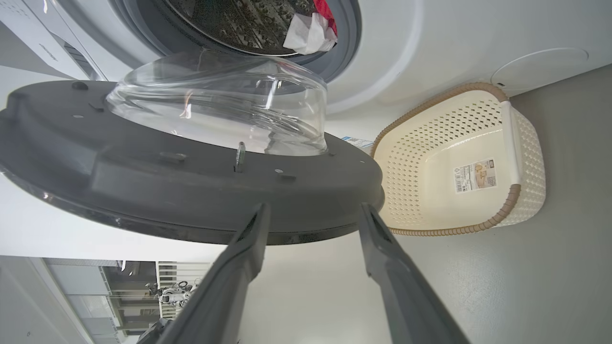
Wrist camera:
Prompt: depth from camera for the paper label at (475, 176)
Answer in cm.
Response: Approximately 46.3 cm.

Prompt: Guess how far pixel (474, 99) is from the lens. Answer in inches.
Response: Approximately 14.7 in.

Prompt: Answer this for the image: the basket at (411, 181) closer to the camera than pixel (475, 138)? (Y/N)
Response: N.

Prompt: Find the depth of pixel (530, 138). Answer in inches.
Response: Approximately 12.8 in.

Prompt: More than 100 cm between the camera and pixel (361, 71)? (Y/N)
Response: N.

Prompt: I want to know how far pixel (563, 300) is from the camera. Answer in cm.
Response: Approximately 32.3 cm.

